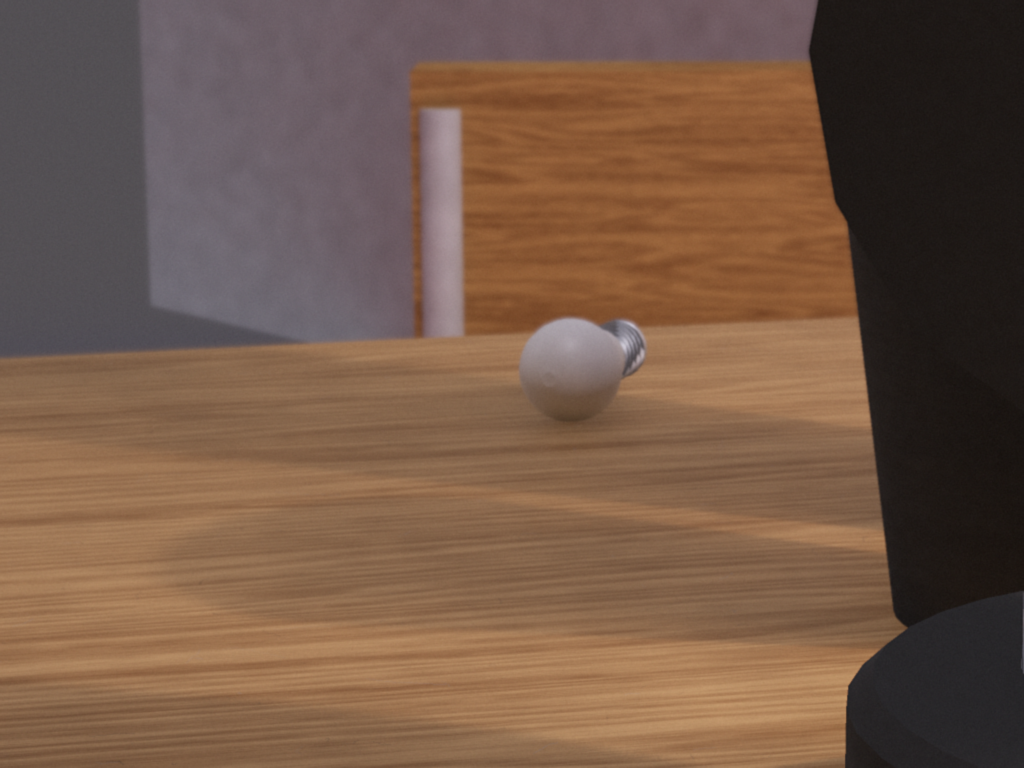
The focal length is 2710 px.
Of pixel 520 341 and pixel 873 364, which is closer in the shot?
pixel 873 364

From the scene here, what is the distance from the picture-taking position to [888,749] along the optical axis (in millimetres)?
394

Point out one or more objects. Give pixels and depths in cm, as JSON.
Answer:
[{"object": "bulb", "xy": [579, 366], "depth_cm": 73.8}]

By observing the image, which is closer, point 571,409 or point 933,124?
point 933,124

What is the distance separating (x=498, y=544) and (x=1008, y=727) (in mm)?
246

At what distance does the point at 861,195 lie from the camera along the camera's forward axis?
1.259 ft

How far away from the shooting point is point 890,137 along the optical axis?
379 mm

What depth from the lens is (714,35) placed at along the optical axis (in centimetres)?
434.1

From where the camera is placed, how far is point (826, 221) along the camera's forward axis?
1812 mm

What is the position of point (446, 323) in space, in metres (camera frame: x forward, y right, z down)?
(1.834, -0.044, -0.041)

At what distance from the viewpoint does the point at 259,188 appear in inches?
211.35

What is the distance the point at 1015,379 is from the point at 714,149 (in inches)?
56.96

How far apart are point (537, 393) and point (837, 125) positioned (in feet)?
1.190

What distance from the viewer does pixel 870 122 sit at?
1.249 feet

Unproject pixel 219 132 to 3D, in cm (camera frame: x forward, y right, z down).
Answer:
(544.7, -58.8, -50.5)

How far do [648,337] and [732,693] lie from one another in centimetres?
36.0

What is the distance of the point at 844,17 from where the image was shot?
38.1cm

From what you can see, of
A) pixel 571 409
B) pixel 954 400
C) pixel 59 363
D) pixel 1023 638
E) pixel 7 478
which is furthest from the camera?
pixel 59 363
